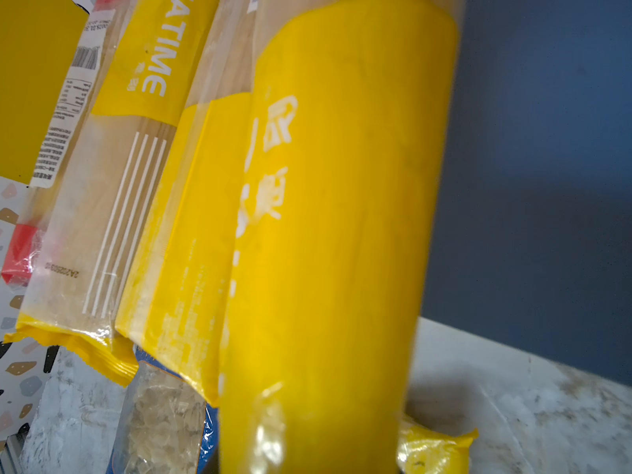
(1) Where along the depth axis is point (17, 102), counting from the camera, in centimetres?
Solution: about 25.8 cm
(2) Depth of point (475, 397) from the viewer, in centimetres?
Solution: about 19.6 cm
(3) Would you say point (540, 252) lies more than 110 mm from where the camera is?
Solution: yes
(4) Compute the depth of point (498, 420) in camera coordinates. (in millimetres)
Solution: about 188 mm
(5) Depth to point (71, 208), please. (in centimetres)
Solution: about 16.3 cm
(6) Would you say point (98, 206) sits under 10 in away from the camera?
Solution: yes
